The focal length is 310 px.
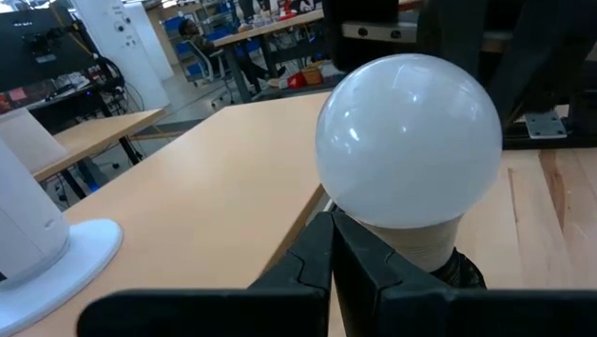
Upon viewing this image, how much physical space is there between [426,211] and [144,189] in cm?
86.7

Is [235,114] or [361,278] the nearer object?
[361,278]

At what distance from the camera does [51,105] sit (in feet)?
6.579

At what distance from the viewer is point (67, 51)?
2028 millimetres

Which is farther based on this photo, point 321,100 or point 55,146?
point 55,146

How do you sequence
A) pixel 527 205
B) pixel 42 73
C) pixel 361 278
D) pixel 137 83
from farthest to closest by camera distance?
pixel 137 83, pixel 42 73, pixel 527 205, pixel 361 278

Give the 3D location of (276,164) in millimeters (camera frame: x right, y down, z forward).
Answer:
(-54, -10, 749)

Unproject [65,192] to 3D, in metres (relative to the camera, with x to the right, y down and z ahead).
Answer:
(-1.914, 0.199, 2.526)

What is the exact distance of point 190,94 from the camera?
17.488 ft

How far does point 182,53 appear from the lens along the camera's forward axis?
18.431 feet

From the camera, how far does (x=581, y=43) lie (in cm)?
12.9

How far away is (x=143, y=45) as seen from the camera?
492.9 centimetres

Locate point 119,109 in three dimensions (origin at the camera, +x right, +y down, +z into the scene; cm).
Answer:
(-145.8, -47.6, 251.4)

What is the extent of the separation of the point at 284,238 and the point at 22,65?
2.357m

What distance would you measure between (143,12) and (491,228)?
20.320 ft

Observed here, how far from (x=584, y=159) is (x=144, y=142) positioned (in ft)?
13.077

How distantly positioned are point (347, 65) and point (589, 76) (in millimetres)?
464

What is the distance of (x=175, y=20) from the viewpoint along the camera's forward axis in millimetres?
5552

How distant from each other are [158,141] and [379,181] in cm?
392.8

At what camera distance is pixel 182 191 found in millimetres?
761

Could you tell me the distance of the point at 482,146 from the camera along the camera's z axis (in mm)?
110

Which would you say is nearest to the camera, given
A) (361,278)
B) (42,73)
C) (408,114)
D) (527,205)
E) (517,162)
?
(361,278)

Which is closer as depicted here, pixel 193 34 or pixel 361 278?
pixel 361 278
